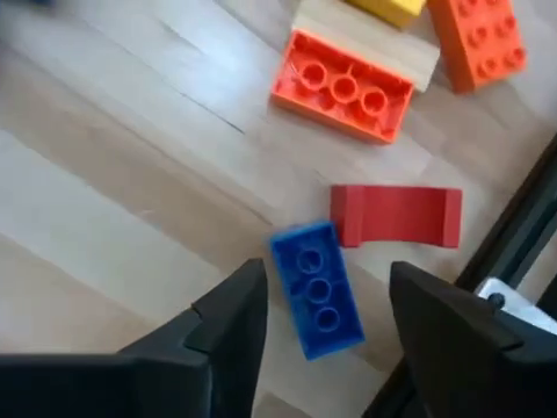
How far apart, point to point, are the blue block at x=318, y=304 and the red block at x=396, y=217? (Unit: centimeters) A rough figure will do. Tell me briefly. About 6 centimetres, straight-line.
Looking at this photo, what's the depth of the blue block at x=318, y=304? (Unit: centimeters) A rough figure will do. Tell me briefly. Around 19 centimetres.
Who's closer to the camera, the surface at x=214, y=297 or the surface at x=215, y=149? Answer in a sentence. It's the surface at x=214, y=297.
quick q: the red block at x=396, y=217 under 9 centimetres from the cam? No.
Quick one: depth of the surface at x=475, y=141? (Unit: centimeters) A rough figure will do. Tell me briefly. Around 21 centimetres.
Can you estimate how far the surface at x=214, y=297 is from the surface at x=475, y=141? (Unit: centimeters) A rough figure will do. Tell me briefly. Around 19 centimetres, point to point.
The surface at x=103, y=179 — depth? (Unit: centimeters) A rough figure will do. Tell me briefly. 20 centimetres or so.
